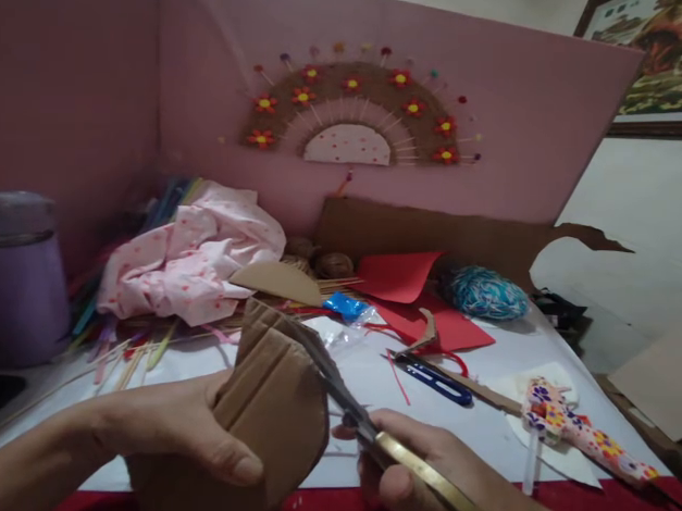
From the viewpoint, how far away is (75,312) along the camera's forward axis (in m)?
0.406

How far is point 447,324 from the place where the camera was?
0.556m

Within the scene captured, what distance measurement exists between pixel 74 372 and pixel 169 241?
0.210m

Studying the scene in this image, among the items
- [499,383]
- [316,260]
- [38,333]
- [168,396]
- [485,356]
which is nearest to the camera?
[168,396]

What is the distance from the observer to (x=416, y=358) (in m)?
0.465

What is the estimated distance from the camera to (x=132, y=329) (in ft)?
1.444

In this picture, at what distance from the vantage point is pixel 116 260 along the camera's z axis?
16.74 inches

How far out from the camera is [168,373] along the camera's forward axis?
1.293 feet

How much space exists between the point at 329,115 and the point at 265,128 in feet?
0.359

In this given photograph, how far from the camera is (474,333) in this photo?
539mm

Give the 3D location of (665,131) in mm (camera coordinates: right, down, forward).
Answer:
(1256, -636, 1179)

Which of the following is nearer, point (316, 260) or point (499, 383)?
point (499, 383)

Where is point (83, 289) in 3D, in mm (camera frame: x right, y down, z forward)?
(-312, 52, 443)

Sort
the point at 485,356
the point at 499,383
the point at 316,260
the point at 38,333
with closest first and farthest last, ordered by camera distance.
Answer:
the point at 38,333, the point at 499,383, the point at 485,356, the point at 316,260

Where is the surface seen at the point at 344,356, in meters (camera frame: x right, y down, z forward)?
(0.006, 0.169, 0.456)

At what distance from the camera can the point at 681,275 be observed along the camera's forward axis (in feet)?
3.994

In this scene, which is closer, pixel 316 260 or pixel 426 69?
pixel 426 69

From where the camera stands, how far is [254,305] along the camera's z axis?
0.877 ft

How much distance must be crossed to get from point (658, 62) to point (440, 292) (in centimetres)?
174.5

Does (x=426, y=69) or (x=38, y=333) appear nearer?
(x=38, y=333)

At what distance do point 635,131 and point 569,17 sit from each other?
1353 mm

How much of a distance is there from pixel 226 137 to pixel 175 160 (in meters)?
0.109

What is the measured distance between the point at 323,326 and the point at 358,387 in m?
0.120
